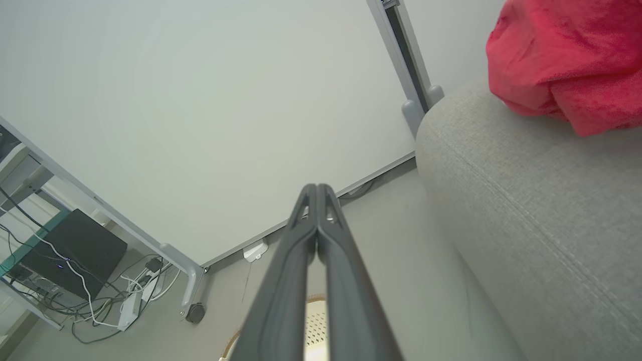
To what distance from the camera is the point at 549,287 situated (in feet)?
0.593

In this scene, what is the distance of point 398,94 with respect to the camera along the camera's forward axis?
26.90 inches

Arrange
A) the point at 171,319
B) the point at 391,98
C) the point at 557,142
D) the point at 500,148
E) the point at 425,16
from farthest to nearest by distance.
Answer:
1. the point at 171,319
2. the point at 391,98
3. the point at 425,16
4. the point at 500,148
5. the point at 557,142

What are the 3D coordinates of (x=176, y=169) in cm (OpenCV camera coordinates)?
(-43.7, -2.9, 74.1)

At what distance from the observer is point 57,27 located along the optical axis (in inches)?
20.67

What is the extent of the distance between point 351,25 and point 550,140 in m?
0.512

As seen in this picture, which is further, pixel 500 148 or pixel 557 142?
pixel 500 148

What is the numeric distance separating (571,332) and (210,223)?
2.955ft

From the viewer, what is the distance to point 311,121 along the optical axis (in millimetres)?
702

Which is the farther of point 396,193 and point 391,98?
point 396,193

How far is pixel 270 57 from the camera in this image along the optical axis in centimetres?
60.4

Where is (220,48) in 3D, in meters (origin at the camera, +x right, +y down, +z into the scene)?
(-0.240, -0.315, 0.585)

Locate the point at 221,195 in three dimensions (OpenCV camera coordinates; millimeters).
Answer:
(-323, 54, 805)

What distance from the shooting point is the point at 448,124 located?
0.355 metres

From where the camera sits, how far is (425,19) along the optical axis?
1.928ft

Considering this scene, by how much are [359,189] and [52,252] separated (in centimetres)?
181.6

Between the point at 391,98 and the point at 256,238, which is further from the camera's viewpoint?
the point at 256,238

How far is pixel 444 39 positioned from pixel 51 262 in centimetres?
216.6

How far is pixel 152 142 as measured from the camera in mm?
691

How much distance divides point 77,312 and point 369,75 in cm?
208.3

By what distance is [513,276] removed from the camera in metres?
0.224

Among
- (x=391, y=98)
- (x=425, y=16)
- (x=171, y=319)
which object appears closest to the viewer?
(x=425, y=16)

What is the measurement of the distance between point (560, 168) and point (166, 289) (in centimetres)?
142.8
